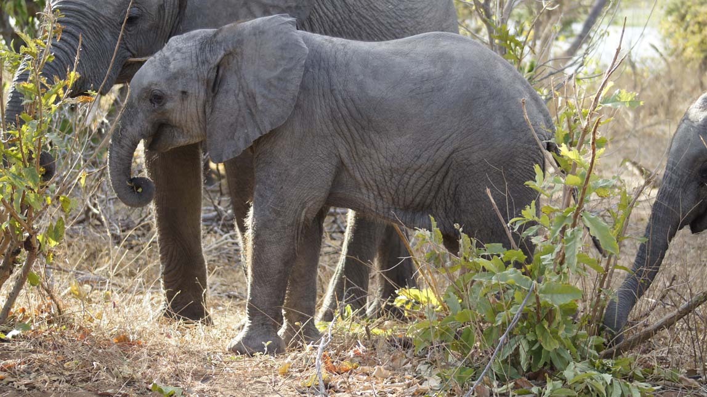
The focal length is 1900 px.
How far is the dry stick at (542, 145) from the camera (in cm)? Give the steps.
Edges: (522, 97), (561, 174)
True span ≈ 33.7 cm
Apparent span = sqrt((561 - 522)^2 + (174 - 97)^2) = 86 px
Depth = focal length * true span / apparent span = 1900 * 33.7 / 86 = 744.5 cm
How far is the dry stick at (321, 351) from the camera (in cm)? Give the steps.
Edges: (330, 322), (320, 396)
True span ≈ 29.0 cm
Apparent span = sqrt((330 - 320)^2 + (396 - 322)^2) = 75 px
Depth = focal length * true span / apparent span = 1900 * 29.0 / 75 = 734.7 cm
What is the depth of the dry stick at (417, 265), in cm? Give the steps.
Edges: (397, 224), (443, 307)
True span ≈ 40.9 cm
Apparent span = sqrt((443 - 397)^2 + (307 - 224)^2) = 95 px
Depth = focal length * true span / apparent span = 1900 * 40.9 / 95 = 818.0 cm
